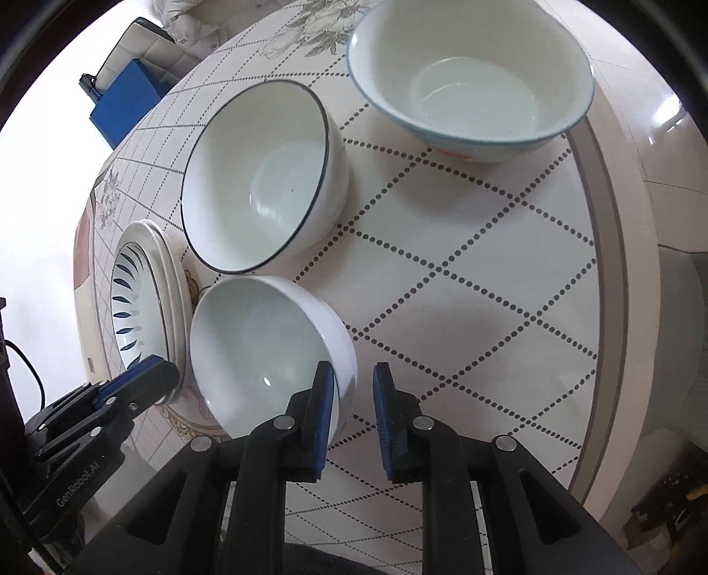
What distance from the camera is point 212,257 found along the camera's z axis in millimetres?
142

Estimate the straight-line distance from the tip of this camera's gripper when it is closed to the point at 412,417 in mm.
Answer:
50

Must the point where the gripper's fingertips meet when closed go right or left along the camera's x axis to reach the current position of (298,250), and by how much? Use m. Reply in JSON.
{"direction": "left", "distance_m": 0.028}

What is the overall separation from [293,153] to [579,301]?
0.211m

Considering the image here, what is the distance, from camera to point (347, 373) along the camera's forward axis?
12.5 centimetres

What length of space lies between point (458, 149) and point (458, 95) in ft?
0.254

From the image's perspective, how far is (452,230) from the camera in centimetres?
14.1

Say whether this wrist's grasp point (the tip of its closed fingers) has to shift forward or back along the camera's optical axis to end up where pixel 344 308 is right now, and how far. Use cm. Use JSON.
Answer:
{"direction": "forward", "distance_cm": 4.4}

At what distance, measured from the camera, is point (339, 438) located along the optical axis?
0.187m

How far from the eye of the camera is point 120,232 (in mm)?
317

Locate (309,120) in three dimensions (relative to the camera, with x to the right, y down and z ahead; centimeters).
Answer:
(-2.7, -11.4, 14.4)

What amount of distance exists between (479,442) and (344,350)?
0.074 meters

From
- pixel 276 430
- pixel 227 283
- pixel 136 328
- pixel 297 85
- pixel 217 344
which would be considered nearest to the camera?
pixel 276 430

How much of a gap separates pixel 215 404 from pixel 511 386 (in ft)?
0.620

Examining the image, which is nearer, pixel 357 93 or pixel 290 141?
pixel 357 93

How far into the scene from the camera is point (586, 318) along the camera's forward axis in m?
0.113

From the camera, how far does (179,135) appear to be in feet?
0.764

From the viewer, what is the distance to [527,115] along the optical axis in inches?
4.35

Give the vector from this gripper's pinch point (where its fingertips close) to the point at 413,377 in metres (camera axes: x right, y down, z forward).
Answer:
(0.037, 0.010, 0.030)

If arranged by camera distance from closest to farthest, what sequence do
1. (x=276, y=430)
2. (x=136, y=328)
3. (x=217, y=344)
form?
(x=276, y=430) → (x=217, y=344) → (x=136, y=328)

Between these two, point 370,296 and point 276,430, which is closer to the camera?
point 276,430

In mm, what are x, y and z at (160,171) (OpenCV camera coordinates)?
(-238, -162, 252)

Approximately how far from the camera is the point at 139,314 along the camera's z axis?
258 mm

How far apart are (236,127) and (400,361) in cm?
18.4

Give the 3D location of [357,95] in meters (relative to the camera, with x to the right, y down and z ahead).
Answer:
(0.004, -0.142, 0.151)

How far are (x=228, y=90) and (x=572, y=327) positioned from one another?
35.2 centimetres

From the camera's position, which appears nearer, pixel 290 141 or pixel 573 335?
pixel 573 335
